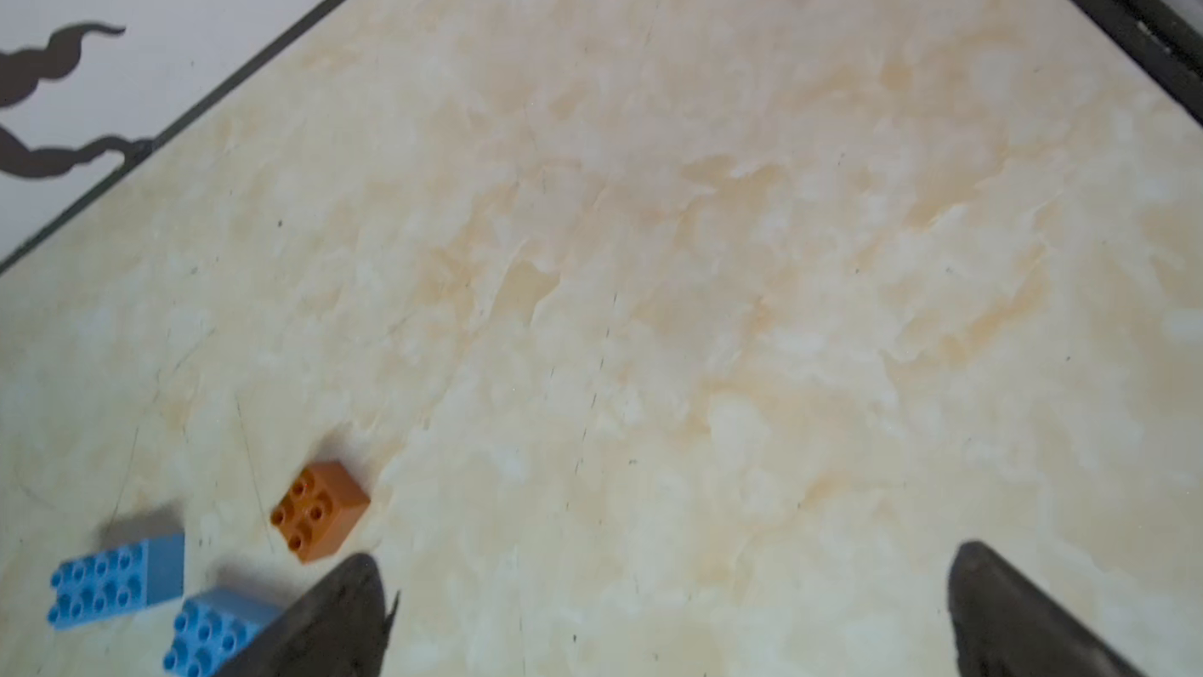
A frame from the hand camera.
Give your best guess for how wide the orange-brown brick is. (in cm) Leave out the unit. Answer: 3.5
